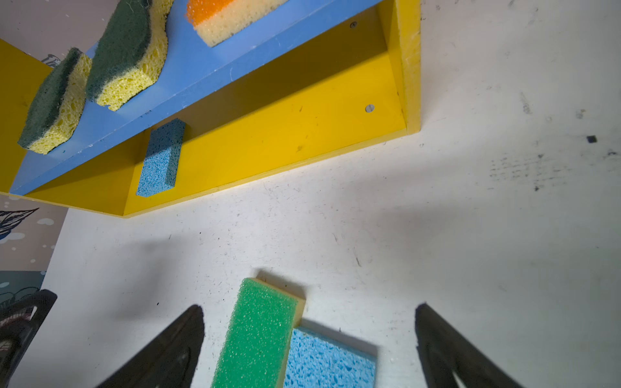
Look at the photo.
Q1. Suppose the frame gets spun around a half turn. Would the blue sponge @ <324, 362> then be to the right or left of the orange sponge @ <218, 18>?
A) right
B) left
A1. B

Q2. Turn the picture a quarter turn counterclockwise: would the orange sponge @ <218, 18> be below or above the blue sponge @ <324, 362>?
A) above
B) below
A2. B

